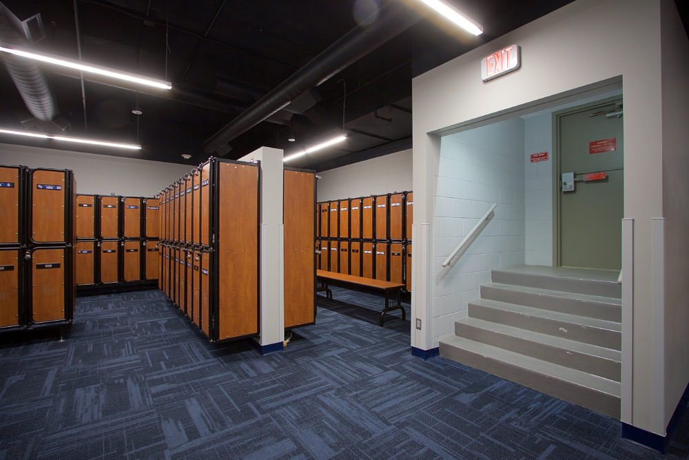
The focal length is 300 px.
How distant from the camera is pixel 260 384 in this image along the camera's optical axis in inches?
106

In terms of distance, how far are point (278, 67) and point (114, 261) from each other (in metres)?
5.44

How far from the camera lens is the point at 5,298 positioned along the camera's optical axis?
11.9 ft

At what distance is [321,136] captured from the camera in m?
5.97

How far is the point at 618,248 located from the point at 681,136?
215 centimetres

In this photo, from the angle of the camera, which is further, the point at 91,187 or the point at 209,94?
the point at 91,187

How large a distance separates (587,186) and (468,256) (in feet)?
6.82

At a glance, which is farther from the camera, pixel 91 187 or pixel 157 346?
pixel 91 187

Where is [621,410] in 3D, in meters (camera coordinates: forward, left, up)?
(1.99, -1.82, -1.18)

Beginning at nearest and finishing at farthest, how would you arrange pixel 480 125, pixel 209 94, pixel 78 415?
pixel 78 415 → pixel 480 125 → pixel 209 94

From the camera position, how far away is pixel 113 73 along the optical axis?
131 inches

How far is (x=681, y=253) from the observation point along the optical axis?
2.21m

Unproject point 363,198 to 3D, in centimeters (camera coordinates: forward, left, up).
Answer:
(653, -41, 67)

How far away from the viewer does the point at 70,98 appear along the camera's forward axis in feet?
18.5

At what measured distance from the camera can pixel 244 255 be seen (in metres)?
3.37

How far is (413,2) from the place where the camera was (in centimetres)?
232

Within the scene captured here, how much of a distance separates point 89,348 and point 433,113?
4.67 meters

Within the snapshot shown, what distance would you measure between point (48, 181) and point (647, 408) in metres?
6.15

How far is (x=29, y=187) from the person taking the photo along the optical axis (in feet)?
12.2

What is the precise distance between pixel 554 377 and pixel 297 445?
6.84ft

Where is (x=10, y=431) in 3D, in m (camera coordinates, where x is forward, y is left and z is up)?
(2.05, 2.25, -1.35)

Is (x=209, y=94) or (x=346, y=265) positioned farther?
(x=346, y=265)

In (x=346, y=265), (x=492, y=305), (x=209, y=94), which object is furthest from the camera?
(x=346, y=265)
